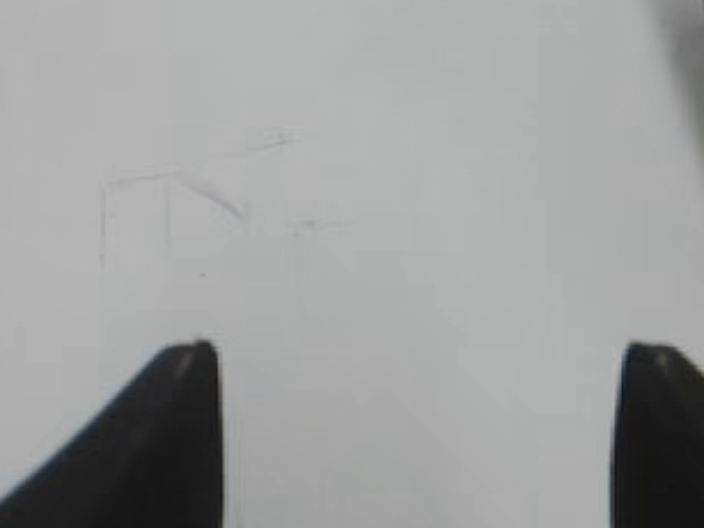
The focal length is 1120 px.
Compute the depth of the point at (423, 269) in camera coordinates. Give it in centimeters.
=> About 31.7 centimeters.
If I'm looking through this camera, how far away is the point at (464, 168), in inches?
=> About 13.2 inches.
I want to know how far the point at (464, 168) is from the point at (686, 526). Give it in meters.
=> About 0.246 meters.
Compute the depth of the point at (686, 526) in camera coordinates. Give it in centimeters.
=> About 9.5 centimeters.
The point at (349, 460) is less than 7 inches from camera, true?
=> No.
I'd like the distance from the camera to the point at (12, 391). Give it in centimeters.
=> About 30.1 centimeters.
